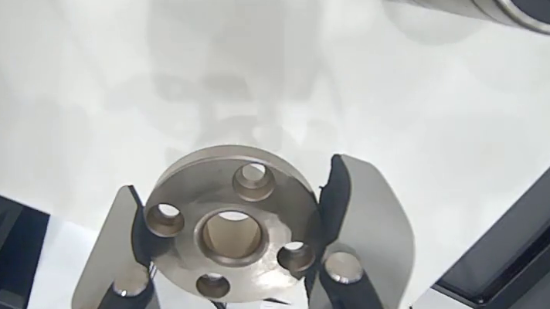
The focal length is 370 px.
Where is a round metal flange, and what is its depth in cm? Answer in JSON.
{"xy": [224, 242], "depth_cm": 12.0}
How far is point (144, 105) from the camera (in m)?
0.16
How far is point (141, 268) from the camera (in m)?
0.09
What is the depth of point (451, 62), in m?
0.14
